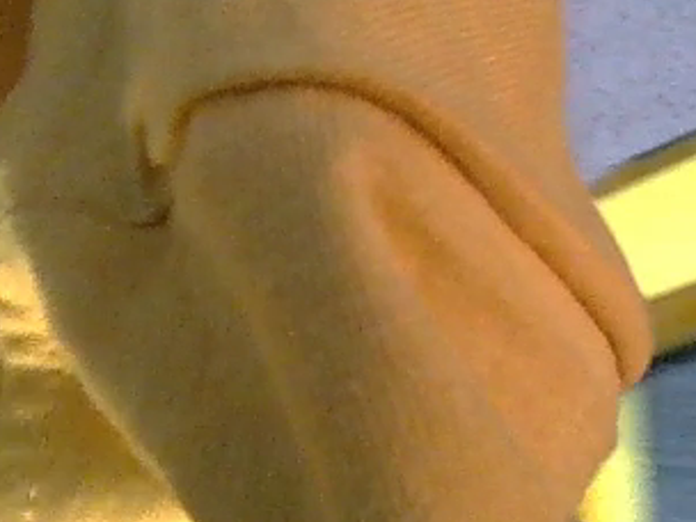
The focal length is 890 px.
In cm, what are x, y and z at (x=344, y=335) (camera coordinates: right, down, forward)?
(0.0, 0.5, 6.6)

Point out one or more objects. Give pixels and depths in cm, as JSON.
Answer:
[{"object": "t-shirt", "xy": [328, 259], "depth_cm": 6.8}]

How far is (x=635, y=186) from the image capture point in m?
0.180

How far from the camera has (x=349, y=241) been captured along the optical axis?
0.224 ft

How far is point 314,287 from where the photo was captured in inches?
2.67

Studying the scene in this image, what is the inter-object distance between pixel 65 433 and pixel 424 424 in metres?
0.090

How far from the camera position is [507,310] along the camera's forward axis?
0.073 metres

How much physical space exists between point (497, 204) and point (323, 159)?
0.053 ft

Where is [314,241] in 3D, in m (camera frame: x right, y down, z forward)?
(-0.002, -0.001, 0.069)

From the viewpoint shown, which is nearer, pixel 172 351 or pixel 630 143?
pixel 172 351

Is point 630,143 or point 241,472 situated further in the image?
point 630,143

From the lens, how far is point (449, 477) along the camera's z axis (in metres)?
0.061

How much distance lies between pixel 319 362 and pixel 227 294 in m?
0.012

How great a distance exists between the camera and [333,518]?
0.207 ft

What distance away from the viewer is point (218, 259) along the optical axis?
0.075 m

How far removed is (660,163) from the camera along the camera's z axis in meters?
0.182
